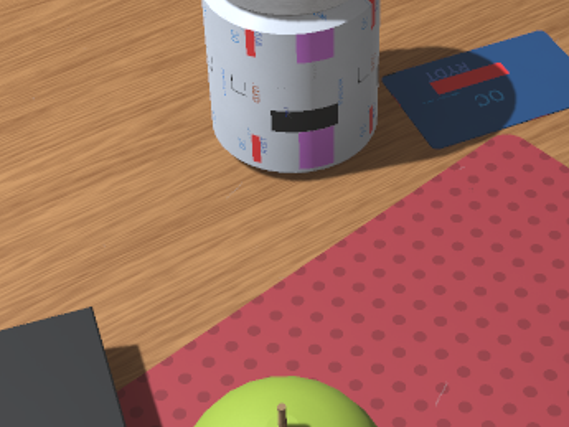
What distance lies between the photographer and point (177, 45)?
1.985ft

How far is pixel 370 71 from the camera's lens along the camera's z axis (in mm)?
517

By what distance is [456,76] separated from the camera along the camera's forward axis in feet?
1.907

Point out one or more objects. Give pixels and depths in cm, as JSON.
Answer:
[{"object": "jar", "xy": [292, 32], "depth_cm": 48.1}, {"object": "card", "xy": [490, 89], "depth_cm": 57.4}]

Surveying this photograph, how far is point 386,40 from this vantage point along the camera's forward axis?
603 millimetres

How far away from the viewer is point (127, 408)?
458mm

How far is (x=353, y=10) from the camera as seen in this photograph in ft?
1.598
